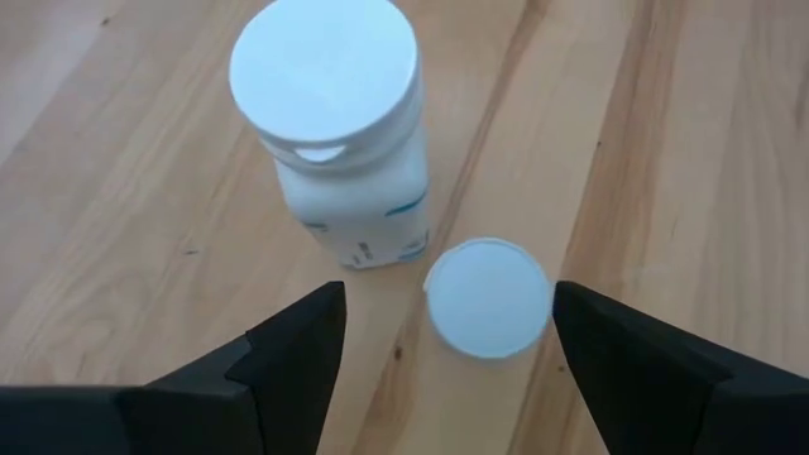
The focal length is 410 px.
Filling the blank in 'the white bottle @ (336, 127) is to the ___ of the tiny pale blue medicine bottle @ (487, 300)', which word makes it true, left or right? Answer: left
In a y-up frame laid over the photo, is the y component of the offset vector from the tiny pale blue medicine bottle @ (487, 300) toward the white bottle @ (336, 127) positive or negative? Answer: positive
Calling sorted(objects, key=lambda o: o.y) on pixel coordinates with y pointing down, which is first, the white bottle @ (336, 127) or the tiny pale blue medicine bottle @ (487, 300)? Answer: the white bottle
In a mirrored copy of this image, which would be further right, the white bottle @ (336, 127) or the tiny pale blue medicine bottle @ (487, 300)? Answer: the white bottle
